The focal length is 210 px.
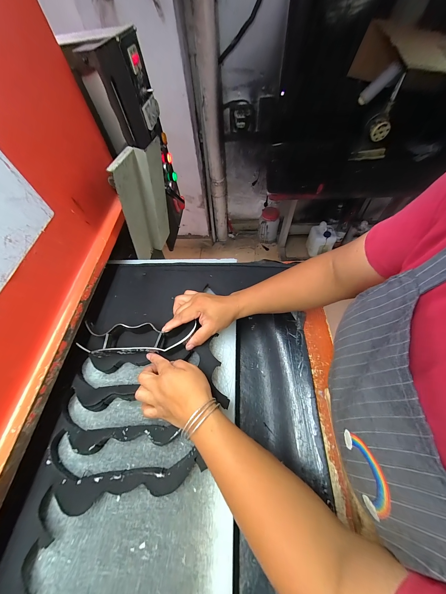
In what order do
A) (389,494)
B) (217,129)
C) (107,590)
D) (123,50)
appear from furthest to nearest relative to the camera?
(217,129), (123,50), (107,590), (389,494)

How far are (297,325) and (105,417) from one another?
39.6 cm

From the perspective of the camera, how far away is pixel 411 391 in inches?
6.24

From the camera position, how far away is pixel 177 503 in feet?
0.992

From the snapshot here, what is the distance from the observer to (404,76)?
3.067 ft

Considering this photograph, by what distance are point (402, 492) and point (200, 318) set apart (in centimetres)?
30.7

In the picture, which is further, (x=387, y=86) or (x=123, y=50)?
(x=387, y=86)

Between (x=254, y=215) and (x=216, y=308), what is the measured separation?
1750mm

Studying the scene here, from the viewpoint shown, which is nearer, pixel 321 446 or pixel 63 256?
pixel 321 446

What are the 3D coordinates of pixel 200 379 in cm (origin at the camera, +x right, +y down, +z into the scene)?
(-3.5, 12.7, 32.8)

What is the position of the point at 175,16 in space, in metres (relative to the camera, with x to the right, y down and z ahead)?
(-0.186, -1.110, 0.843)

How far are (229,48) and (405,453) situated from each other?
1578mm

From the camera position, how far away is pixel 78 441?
32.6cm

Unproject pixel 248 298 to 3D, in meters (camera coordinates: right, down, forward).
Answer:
(0.048, 0.003, 0.401)

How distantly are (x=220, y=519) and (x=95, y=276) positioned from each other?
0.452 meters

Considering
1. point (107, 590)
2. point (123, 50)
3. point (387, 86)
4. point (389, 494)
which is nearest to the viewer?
point (389, 494)

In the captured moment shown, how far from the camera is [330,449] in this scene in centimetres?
33.9

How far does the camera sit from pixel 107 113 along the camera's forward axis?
21.19 inches

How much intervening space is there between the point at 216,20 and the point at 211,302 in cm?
124.2

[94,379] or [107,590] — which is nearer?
[107,590]

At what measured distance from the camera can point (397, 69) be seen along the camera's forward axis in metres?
0.912

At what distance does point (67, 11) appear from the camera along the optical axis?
861 millimetres

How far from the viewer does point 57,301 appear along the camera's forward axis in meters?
0.355
